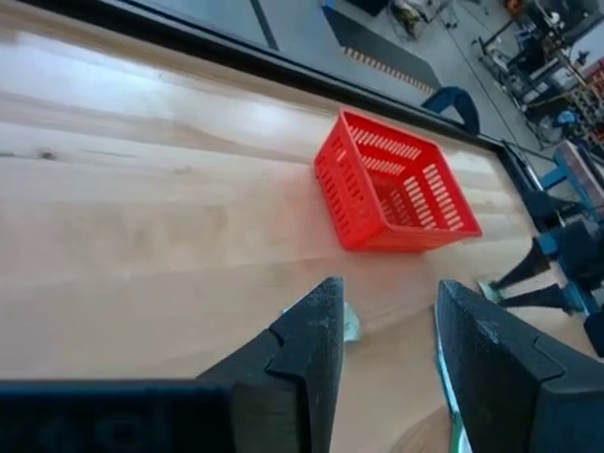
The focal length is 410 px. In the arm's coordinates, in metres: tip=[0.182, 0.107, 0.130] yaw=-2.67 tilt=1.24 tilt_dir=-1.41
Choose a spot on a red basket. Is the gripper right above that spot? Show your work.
Red basket: pixel (399, 208)
Spot straight below the gripper: (174, 430)
Offset right in the image ≈ 0.154 m
Offset up in the image ≈ 0.248 m
Image right, in the arm's axes = (cos(yaw), sin(yaw)) = (cos(-2.67), sin(-2.67)) = (-0.891, -0.454)
Image up, in the arm's axes = (-sin(yaw), cos(yaw)) = (0.454, -0.891)
Move = offset right × image right + offset up × image up = 0.154 × (-0.891, -0.454) + 0.248 × (0.454, -0.891) = (-0.025, -0.291) m
New position = tip + move = (0.182, 0.107) + (-0.025, -0.291) = (0.157, -0.184) m
Distance to move = √((-0.025)² + (-0.291)²) = 0.292 m
Lined up (within 0.02 m)? 0.292 ≥ 0.02, so no
